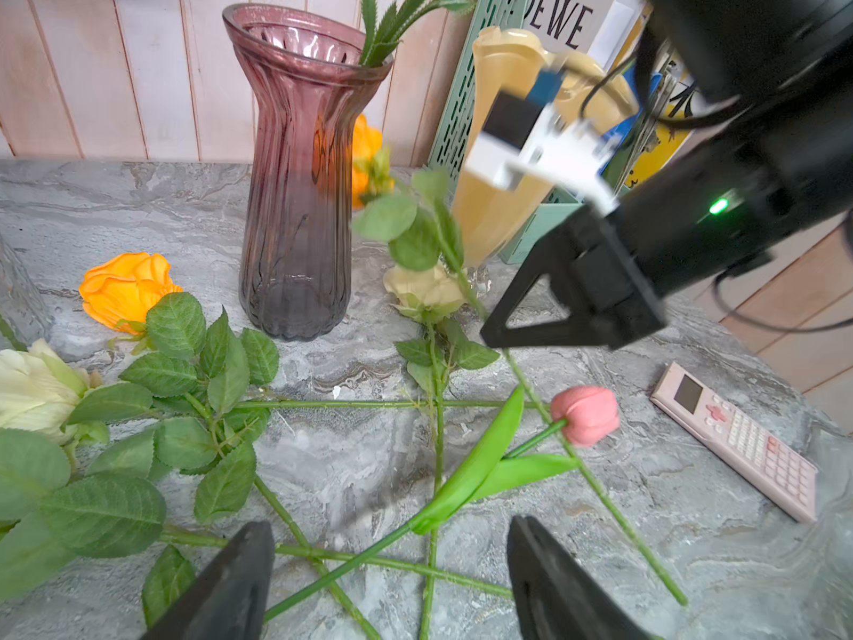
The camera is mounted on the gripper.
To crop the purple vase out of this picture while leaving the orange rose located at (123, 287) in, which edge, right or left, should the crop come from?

right

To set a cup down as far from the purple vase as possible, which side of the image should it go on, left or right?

right

